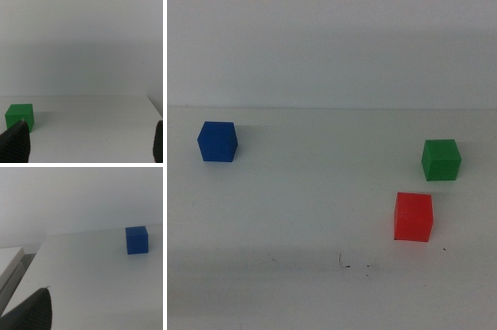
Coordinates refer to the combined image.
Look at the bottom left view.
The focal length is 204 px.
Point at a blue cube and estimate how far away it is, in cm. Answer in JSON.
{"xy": [136, 240], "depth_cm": 49.1}
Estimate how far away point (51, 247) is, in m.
0.601
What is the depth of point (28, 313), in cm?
8.9
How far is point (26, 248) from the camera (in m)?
0.695
